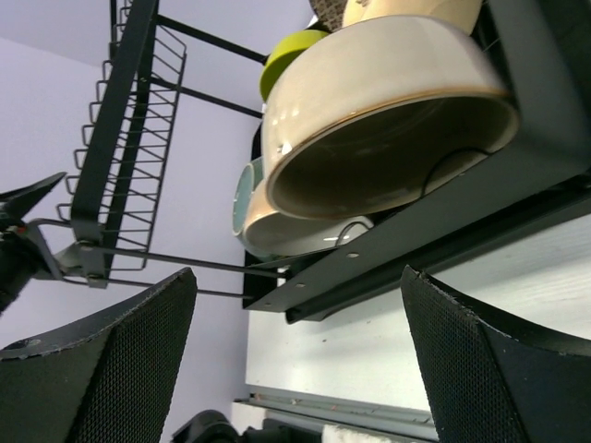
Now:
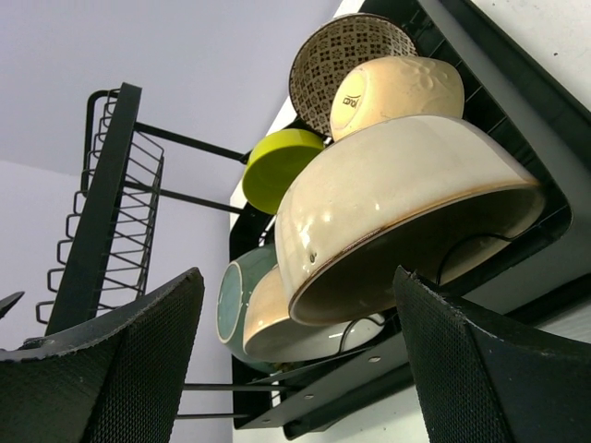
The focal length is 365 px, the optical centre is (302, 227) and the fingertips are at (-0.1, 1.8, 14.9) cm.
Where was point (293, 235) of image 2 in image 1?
[269, 128]
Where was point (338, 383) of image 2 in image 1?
[325, 275]
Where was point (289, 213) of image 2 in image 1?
[269, 109]
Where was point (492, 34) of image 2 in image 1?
out of view
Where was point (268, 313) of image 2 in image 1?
[264, 207]
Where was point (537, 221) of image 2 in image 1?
[513, 137]
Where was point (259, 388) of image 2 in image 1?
[264, 273]
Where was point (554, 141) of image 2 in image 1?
[545, 53]
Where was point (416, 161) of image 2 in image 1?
[379, 61]
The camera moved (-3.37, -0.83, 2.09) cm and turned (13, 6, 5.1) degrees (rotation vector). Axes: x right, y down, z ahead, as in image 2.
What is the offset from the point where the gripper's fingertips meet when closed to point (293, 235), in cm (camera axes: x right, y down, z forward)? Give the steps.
In image 1: (269, 128)
Lens distortion: small
Corrected for the turn = (269, 128) rotated by (-13, -6, -5.1) degrees = (227, 217)
Disparity in x = 227 - 293 = -66 px
Pixels from centre = 227 - 302 = -75 px
Depth = (focal length * move right - pixels from centre * move ahead) / disparity = (365 * (-3.37) - (-75) * 2.09) / (-66) = (-1230.05 - (-156.75)) / (-66) = -1073.3 / (-66) = 16.3 cm
Right of the camera = (x - centre x) * depth / focal length = (293 - 302) * 16.3 / 365 = -0.4 cm
Down from the camera = (y - centre y) * depth / focal length = (235 - 227) * 16.3 / 365 = 0.4 cm
Offset = (right, down, depth) - fingertips = (-0.4, 0.4, 16.3) - (-0.1, 1.8, 14.9) = (-0.3, -1.4, 1.4) cm
Between the fingers? no
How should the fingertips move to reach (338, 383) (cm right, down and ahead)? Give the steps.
In image 1: (325, 275)
Lens distortion: small
Corrected for the turn = (325, 275) rotated by (-13, -6, -5.1) degrees = (295, 363)
Disparity in x = 295 - 338 = -43 px
Pixels from centre = 295 - 302 = -7 px
Depth = (focal length * move right - pixels from centre * move ahead) / disparity = (365 * (-3.37) - (-7) * 2.09) / (-43) = (-1230.05 - (-14.63)) / (-43) = -1215.42 / (-43) = 28.3 cm
Right of the camera ≈ 2.8 cm
Down from the camera ≈ 12.3 cm
Offset = (right, down, depth) - fingertips = (2.8, 12.3, 28.3) - (-0.1, 1.8, 14.9) = (2.9, 10.5, 13.4) cm
Between the fingers? no
